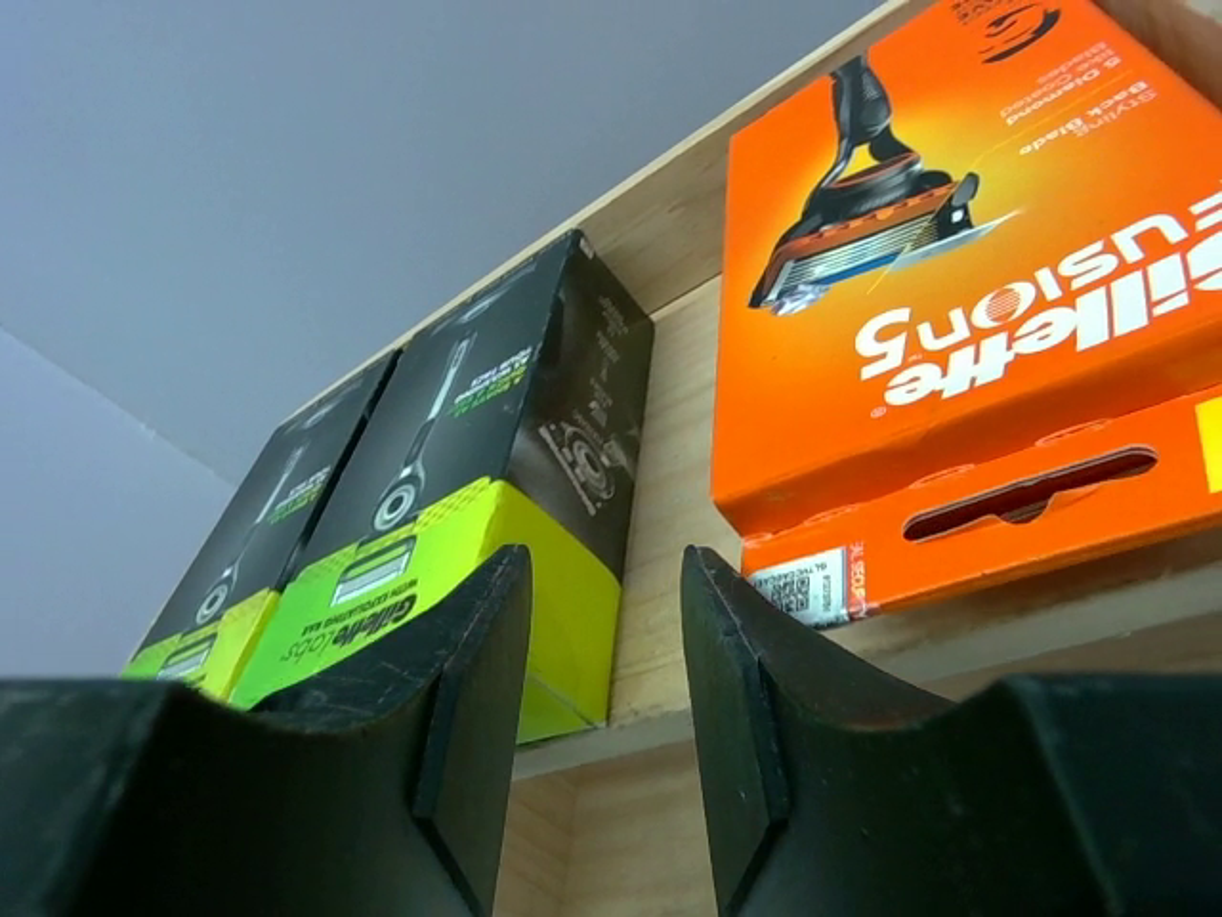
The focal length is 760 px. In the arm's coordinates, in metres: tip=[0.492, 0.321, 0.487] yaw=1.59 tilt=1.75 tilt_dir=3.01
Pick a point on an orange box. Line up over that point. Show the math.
Orange box: pixel (974, 281)
Where the gripper would land: (600, 557)
Error right in the image ~ 0.084 m
Error up in the image ~ 0.018 m
Image right, in the arm's axes = (cos(yaw), sin(yaw)) = (cos(1.59), sin(1.59)) = (-0.019, 1.000)
Image up, in the arm's axes = (-sin(yaw), cos(yaw)) = (-1.000, -0.019)
Move = error right * image right + error up * image up = 0.084 * (-0.019, 1.000) + 0.018 * (-1.000, -0.019) = (-0.020, 0.084) m
Target = tip + move = (0.492, 0.321) + (-0.020, 0.084) = (0.472, 0.405) m
Distance to move = sqrt((-0.020)**2 + 0.084**2) = 0.086 m
Lined up before the move (within 0.02 m)? 0.086 >= 0.02, so no
